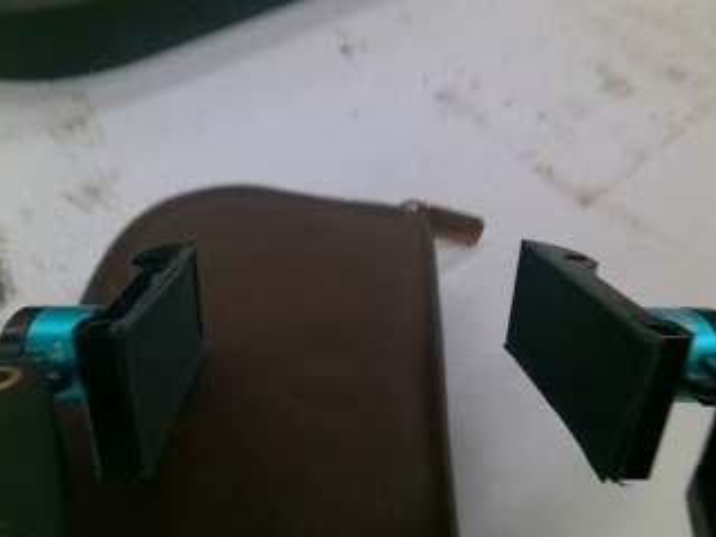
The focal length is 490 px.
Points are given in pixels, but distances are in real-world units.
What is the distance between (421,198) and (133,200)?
0.100m

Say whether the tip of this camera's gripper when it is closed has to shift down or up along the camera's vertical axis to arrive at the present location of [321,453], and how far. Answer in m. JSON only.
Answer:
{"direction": "down", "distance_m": 0.031}

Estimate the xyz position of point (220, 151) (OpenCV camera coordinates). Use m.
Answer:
(-0.051, -0.044, 0.177)

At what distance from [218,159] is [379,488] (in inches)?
4.98

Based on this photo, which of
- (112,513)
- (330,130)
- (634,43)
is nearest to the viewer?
(112,513)

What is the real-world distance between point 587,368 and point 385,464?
0.043 m

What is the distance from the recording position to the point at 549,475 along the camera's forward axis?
4.96 inches

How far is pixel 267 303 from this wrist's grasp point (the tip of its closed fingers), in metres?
0.030

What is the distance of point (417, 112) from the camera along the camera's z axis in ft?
0.650

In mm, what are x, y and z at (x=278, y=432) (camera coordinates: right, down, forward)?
(-17, 35, 103)

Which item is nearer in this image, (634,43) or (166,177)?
(166,177)

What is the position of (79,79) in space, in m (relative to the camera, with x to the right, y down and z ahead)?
(-0.116, -0.079, 0.192)

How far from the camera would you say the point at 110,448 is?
0.226ft

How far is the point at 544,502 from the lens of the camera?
0.401 feet

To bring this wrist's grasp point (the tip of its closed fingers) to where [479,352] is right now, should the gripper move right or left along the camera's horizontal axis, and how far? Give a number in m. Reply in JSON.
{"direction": "right", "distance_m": 0.035}

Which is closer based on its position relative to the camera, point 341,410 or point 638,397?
point 638,397

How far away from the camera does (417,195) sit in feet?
0.568

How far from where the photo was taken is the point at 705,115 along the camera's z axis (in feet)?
0.702

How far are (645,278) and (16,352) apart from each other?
17.1cm

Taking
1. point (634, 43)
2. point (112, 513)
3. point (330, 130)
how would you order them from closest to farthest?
point (112, 513) → point (330, 130) → point (634, 43)

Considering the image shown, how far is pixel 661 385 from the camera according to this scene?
0.073m

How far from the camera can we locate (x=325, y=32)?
22.5 centimetres

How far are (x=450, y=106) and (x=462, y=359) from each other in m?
0.114

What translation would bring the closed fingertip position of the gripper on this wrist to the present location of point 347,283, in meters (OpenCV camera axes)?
(-0.002, -0.003, 0.026)

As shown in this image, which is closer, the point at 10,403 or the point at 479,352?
the point at 10,403

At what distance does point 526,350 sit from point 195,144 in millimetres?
137

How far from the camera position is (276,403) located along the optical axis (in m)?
0.109
